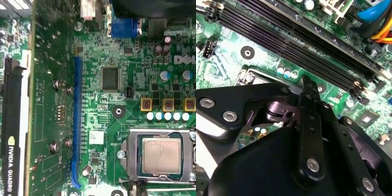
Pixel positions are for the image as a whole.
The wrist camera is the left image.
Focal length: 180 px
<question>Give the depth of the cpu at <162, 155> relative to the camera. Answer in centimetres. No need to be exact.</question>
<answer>15</answer>
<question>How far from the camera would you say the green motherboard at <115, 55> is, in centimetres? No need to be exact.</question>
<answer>17</answer>
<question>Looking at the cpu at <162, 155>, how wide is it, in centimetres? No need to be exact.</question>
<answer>3</answer>
